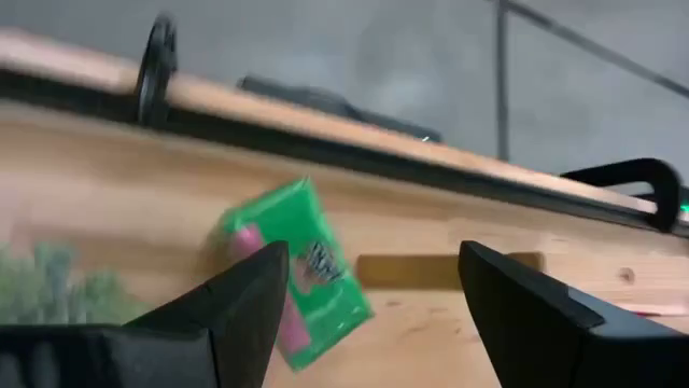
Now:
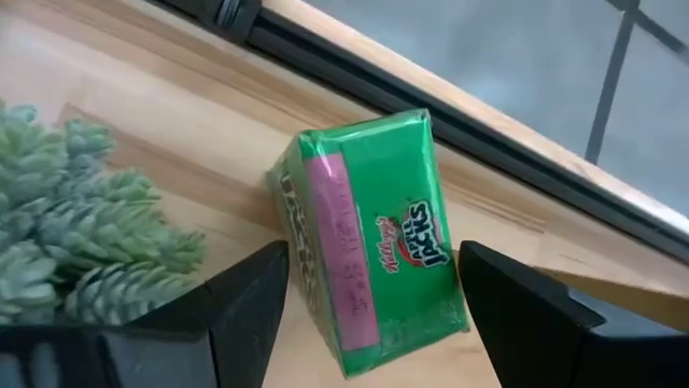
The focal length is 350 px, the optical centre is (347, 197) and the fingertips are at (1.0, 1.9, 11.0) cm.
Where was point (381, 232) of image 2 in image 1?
[295, 268]
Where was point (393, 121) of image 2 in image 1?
[285, 191]
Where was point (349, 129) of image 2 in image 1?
[255, 204]
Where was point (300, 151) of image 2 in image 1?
[226, 229]
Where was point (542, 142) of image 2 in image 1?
[430, 149]
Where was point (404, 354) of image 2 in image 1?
[329, 348]
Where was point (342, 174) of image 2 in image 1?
[258, 236]
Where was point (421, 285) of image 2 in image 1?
[329, 296]
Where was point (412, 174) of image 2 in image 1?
[305, 226]
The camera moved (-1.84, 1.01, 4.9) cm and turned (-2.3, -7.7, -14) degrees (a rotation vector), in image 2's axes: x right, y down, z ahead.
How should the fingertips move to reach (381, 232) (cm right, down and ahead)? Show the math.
Same point in image 1: (295, 268)
Lens distortion: small
With the camera's turn undone = (295, 268) rotated by (2.3, 7.7, 14) degrees = (329, 244)
Disparity in x = 329 - 381 = -52 px
Pixels from centre = 329 - 347 = -18 px
Depth = (focal length * move right - pixels from centre * move ahead) / disparity = (350 * (-1.84) - (-18) * 4.9) / (-52) = (-644 - (-88.2)) / (-52) = -555.8 / (-52) = 10.7 cm
Right of the camera = (x - centre x) * depth / focal length = (381 - 347) * 10.7 / 350 = 1.0 cm
Down from the camera = (y - centre y) * depth / focal length = (232 - 197) * 10.7 / 350 = 1.1 cm
From the fingertips = (right, down, depth) - fingertips = (1.0, 1.1, 10.7) - (1.0, 1.9, 11.0) = (0.0, -0.8, -0.3) cm
Between the fingers? yes
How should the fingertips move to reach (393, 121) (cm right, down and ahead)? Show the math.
Same point in image 1: (285, 191)
Lens distortion: small
With the camera's turn undone = (285, 191) rotated by (2.3, 7.7, 14) degrees = (337, 168)
Disparity in x = 337 - 393 = -56 px
Pixels from centre = 337 - 347 = -10 px
Depth = (focal length * move right - pixels from centre * move ahead) / disparity = (350 * (-1.84) - (-10) * 4.9) / (-56) = (-644 - (-49)) / (-56) = -595 / (-56) = 10.6 cm
Right of the camera = (x - centre x) * depth / focal length = (393 - 347) * 10.6 / 350 = 1.4 cm
Down from the camera = (y - centre y) * depth / focal length = (121 - 197) * 10.6 / 350 = -2.3 cm
From the fingertips = (right, down, depth) - fingertips = (1.4, -2.3, 10.6) - (1.0, 1.9, 11.0) = (0.4, -4.2, -0.4) cm
Between the fingers? no
